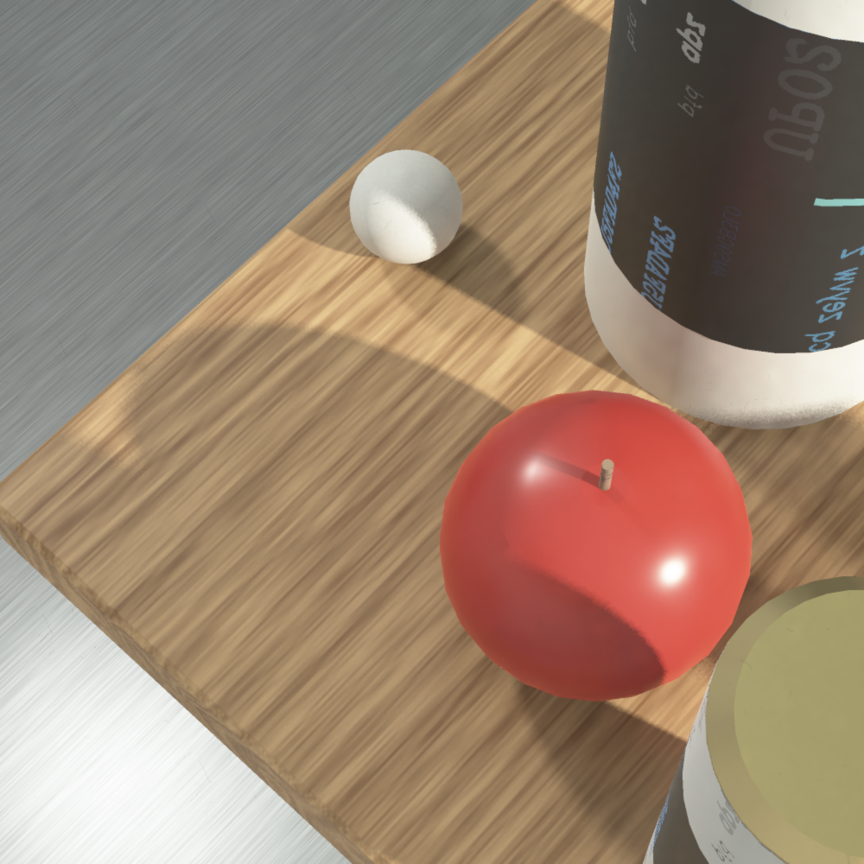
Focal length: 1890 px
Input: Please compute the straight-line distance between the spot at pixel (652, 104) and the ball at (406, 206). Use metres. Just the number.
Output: 0.102
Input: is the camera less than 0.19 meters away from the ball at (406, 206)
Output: No
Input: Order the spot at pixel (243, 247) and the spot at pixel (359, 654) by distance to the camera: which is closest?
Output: spot at pixel (359, 654)
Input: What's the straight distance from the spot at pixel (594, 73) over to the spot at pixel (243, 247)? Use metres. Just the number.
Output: 1.092
